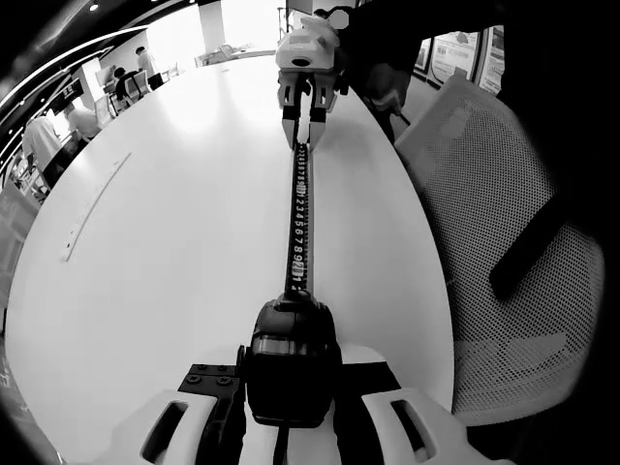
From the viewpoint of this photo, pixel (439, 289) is 7.2 inches away.
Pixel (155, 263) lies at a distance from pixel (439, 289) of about 12.6 inches.
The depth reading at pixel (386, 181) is 10.3 inches.
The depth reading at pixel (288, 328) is 3.6 inches.
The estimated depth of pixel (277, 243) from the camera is 8.2 inches.
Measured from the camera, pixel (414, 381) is 5.4 inches away.
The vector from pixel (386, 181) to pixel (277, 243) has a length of 7.0 inches.
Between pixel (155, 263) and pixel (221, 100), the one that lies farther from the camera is pixel (221, 100).
